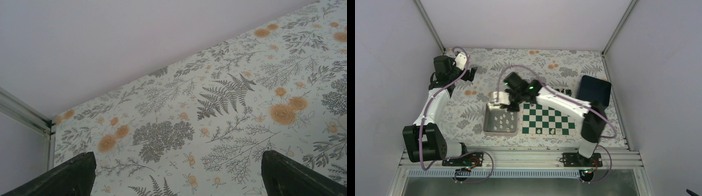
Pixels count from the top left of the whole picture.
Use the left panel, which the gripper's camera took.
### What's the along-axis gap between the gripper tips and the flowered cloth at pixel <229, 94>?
11.4 in

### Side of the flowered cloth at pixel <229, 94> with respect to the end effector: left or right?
Right

